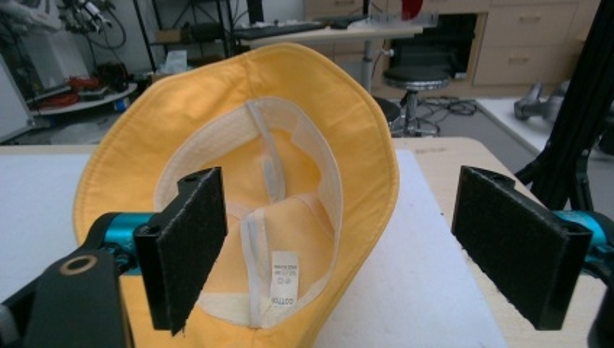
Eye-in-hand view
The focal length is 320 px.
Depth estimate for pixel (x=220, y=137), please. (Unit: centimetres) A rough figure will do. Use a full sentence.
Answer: The depth of pixel (x=220, y=137) is 26 centimetres.
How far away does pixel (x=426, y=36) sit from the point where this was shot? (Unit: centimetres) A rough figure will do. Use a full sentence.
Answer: Pixel (x=426, y=36) is at a depth of 237 centimetres.
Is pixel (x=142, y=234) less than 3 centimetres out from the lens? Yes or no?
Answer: No
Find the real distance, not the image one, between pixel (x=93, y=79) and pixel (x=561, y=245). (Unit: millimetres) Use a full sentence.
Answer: Pixel (x=561, y=245) lies at a distance from pixel (x=93, y=79) of about 3072 millimetres.
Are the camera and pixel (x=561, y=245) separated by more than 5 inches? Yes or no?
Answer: No
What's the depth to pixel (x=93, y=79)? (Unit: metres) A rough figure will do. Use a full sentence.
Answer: Seen from the camera, pixel (x=93, y=79) lies at a depth of 2.47 metres.
